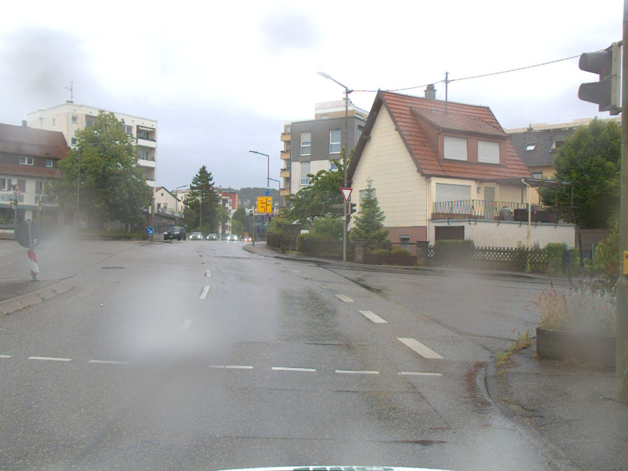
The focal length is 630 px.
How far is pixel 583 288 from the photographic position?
776 centimetres

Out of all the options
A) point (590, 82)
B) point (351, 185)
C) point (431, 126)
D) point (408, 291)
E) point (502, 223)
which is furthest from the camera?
point (351, 185)

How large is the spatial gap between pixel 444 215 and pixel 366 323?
23185 millimetres

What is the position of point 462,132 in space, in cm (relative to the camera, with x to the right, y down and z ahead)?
(810, -533, 3449)

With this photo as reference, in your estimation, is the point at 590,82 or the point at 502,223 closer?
the point at 590,82

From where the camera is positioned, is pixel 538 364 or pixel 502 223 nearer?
pixel 538 364

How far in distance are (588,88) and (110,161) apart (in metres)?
70.8

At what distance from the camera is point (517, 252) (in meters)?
26.2

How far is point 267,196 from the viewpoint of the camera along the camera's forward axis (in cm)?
6236

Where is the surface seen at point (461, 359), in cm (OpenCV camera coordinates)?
(182, 146, 784)

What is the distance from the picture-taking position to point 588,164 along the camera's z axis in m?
39.6

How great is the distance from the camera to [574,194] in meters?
40.1

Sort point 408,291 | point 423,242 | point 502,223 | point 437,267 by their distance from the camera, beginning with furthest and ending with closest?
1. point 502,223
2. point 423,242
3. point 437,267
4. point 408,291

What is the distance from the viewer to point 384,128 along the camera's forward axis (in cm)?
3618

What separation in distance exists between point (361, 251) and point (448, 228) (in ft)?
15.0

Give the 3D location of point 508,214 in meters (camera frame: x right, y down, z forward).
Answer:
(10.73, -1.13, 35.00)

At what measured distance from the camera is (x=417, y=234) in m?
33.4

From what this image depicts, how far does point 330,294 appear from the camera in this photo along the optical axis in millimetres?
15141

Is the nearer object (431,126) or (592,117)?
(431,126)

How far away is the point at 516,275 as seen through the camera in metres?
24.3

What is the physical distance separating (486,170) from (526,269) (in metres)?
10.4

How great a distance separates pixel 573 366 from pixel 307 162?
58376 millimetres

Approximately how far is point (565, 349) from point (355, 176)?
31991 mm
